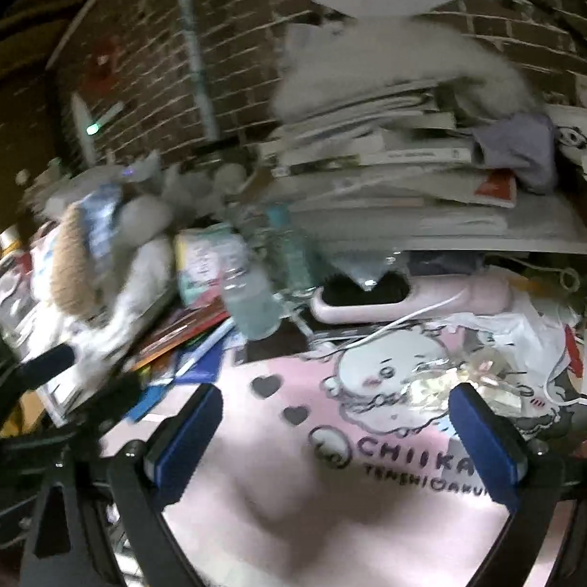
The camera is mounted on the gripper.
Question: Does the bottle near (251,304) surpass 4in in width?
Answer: No

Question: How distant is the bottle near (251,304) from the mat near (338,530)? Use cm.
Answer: 20.2cm

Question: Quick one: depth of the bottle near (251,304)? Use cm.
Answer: 26.3cm

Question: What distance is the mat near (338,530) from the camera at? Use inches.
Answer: 5.9in

